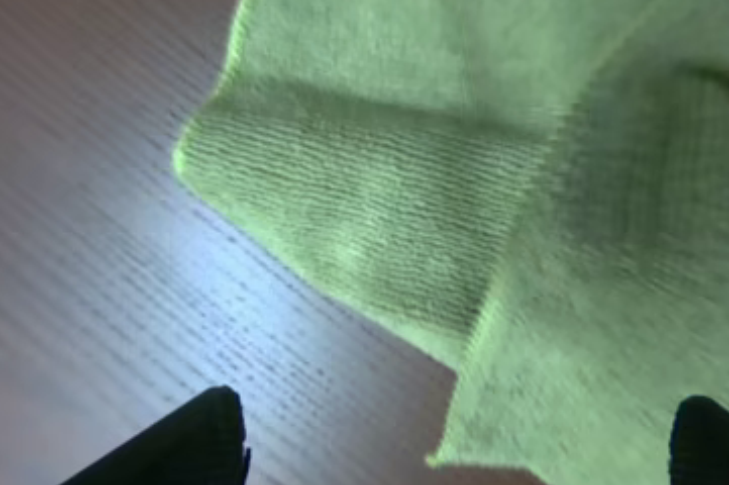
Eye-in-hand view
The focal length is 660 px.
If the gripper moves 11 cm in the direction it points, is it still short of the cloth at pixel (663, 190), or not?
No.
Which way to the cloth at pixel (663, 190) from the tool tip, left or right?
right
